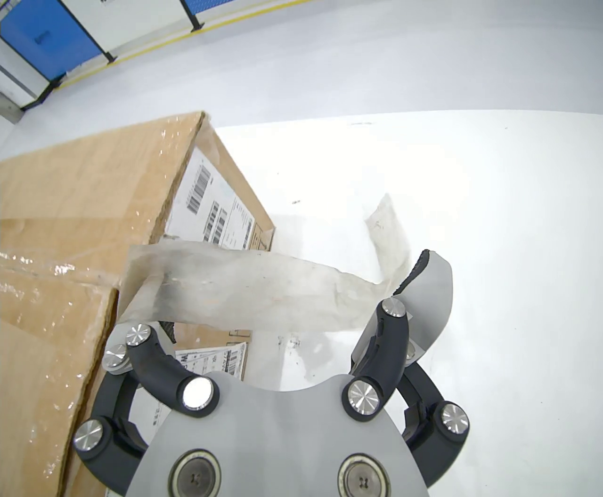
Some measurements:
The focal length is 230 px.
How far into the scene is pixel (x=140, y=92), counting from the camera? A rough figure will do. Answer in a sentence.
Pixel (x=140, y=92) is at a depth of 208cm.
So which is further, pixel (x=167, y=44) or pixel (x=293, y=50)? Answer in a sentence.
Looking at pixel (x=167, y=44) and pixel (x=293, y=50), the one further back is pixel (x=167, y=44).
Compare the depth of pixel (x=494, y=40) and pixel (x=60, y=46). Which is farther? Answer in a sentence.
Checking pixel (x=494, y=40) against pixel (x=60, y=46), the farther from the camera turns out to be pixel (x=60, y=46).
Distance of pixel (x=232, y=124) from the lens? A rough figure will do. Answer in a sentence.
In this image, the depth of pixel (x=232, y=124) is roughly 147cm.
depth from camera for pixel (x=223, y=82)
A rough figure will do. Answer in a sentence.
The estimated depth of pixel (x=223, y=82) from the camera is 169cm.
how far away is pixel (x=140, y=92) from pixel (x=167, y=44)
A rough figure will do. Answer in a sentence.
In the real scene, pixel (x=167, y=44) and pixel (x=140, y=92) are separated by 77cm, point to point.
